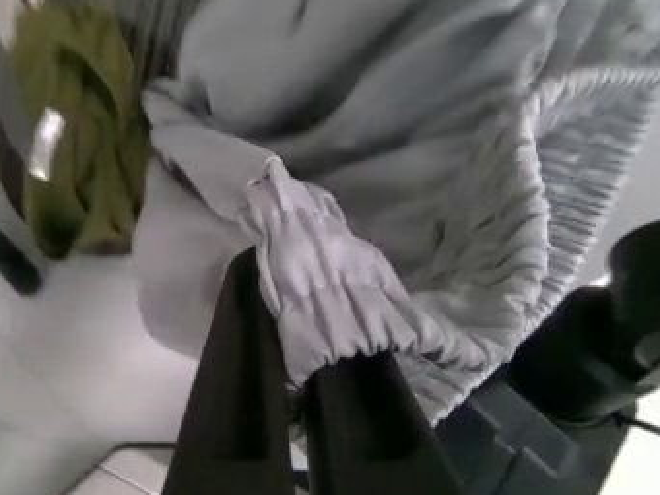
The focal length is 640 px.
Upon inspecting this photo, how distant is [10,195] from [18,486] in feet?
1.38

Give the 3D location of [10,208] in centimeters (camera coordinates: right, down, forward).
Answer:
(-48.6, -6.1, 89.6)

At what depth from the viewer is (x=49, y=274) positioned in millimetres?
885

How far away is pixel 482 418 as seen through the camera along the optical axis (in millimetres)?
480

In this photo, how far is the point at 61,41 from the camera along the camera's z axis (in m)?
0.49

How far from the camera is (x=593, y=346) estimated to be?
0.46 meters

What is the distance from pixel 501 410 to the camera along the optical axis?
48.7 centimetres

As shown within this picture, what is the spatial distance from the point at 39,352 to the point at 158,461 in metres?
0.34

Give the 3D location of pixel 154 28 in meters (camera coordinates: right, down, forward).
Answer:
(-0.280, -0.350, 0.981)

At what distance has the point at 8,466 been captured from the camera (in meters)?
0.74

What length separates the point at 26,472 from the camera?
0.75m

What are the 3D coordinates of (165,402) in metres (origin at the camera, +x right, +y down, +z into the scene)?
(-0.238, 0.226, 0.877)

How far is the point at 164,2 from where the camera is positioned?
94.6cm

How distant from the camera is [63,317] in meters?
0.86
